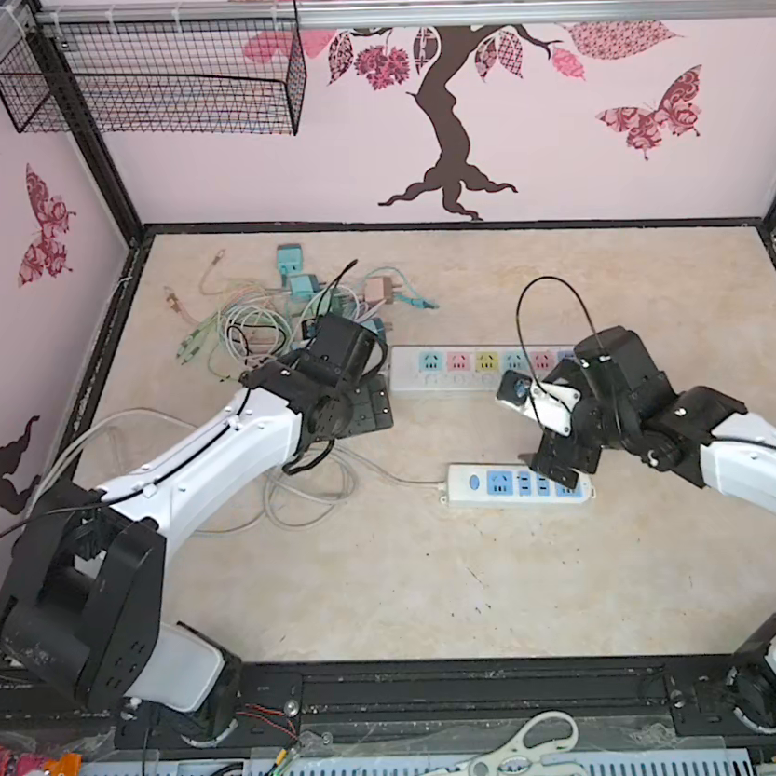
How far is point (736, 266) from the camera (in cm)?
118.2
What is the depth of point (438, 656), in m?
0.801
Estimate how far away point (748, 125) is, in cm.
116.0
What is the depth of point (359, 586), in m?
0.844
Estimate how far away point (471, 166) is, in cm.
120.2
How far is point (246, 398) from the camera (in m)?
0.580
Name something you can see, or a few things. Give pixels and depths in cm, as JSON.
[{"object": "black wire basket", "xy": [218, 60], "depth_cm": 96.8}, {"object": "black mounting rail", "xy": [614, 705], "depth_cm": 76.6}, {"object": "white handled scissors", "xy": [536, 759], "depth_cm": 71.9}]
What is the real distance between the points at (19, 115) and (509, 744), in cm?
94.9
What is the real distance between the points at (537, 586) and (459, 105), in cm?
72.8
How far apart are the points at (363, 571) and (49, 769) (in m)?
0.375
